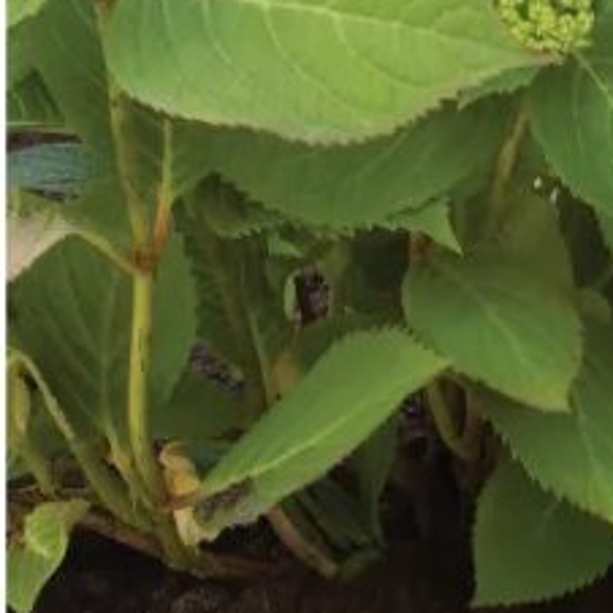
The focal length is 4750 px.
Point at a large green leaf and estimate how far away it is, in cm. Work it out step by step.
Position in the image: (305, 12)
Edges: (115, 6), (500, 23)
Apparent size = sqrt((500 - 115)^2 + (23 - 6)^2) = 385 px
True size: about 11.4 cm
Depth = focal length * true size / apparent size = 4750 * 11.4 / 385 = 140.6 cm
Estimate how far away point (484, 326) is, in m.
1.540
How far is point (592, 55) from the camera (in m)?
1.495
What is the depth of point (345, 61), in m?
1.387
